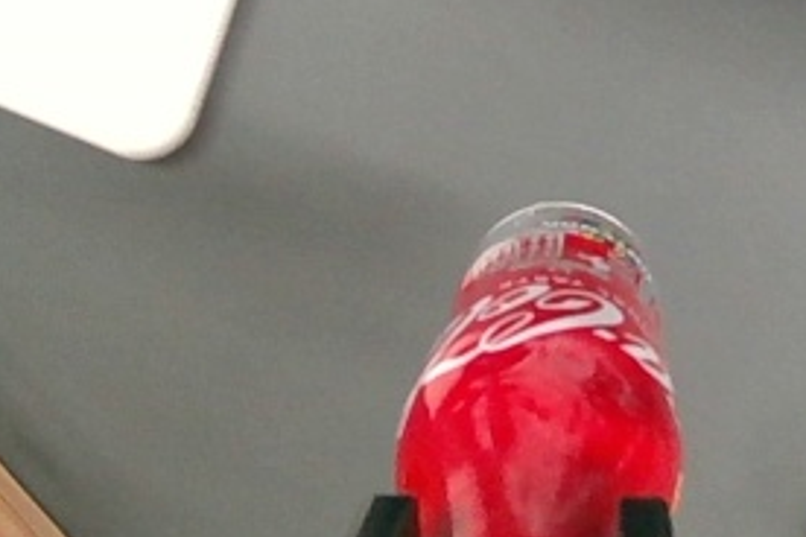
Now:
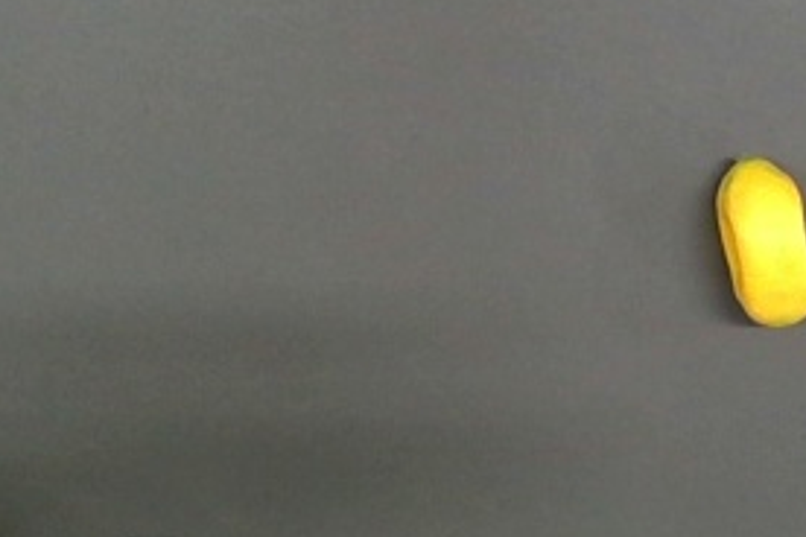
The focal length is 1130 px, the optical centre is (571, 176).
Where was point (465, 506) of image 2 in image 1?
out of view
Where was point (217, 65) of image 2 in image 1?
[449, 212]
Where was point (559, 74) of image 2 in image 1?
[751, 337]
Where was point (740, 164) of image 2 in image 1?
out of view
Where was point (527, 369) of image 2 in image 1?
out of view
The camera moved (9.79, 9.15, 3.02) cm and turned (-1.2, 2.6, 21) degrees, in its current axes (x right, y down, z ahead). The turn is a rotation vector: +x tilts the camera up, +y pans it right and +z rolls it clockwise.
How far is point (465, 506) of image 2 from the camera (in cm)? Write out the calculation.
Match in image 1: out of view, so can't triangulate
Depth ≈ 61.4 cm
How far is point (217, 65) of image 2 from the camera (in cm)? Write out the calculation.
Match in image 1: (449, 212)
Lens distortion: small
Corrected for the turn = (449, 212) rotated by (1.2, -2.6, -21) degrees = (415, 240)
Disparity in x = 415 - 217 = 198 px
Pixels from centre = 415 - 571 = -156 px
Depth = (focal length · move right - pixels from centre · move ahead) / disparity = (1130 · 9.79 - (-156) · 3.02) / 198 = (11062.7 - (-471.12)) / 198 = 11533.82 / 198 = 58.3 cm
